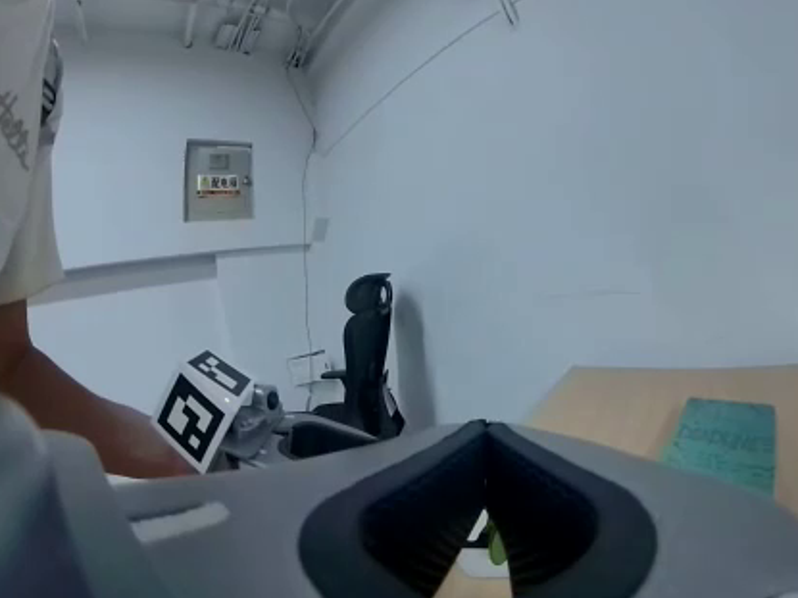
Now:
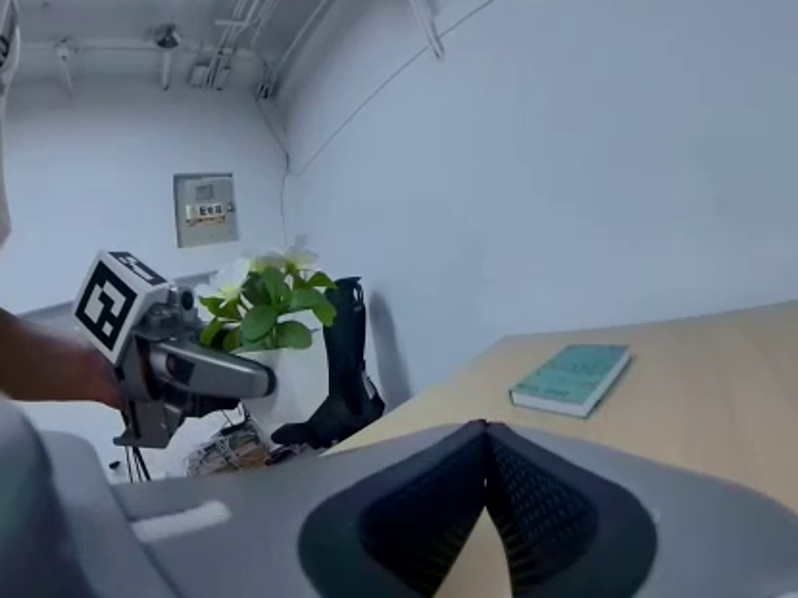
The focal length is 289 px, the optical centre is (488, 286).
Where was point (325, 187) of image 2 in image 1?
[355, 167]
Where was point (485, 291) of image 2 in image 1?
[549, 308]
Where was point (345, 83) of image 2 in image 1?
[389, 52]
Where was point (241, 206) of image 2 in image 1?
[258, 182]
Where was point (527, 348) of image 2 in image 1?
[615, 390]
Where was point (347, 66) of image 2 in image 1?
[393, 33]
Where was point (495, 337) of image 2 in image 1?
[554, 364]
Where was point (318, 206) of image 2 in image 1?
[344, 189]
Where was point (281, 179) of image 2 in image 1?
[306, 157]
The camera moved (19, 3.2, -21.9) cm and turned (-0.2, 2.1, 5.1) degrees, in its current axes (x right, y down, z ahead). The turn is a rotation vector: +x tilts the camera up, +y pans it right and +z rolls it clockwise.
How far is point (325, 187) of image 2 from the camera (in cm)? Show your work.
Match in image 1: (355, 167)
Lens distortion: too large to triangulate
Depth: about 174.1 cm
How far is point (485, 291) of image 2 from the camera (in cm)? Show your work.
Match in image 1: (549, 308)
Lens distortion: small
Corrected for the turn = (549, 308) rotated by (0.2, -2.1, -5.1) degrees = (540, 302)
Parallax in x = 540 - 485 = 55 px
Pixels from centre = 540 - 488 = 52 px
Depth = (focal length * move right - pixels from centre * move ahead) / parallax = (289 * 19 - 52 * (-21.9)) / 55 = (5491 - (-1138.8)) / 55 = 6629.8 / 55 = 120.5 cm
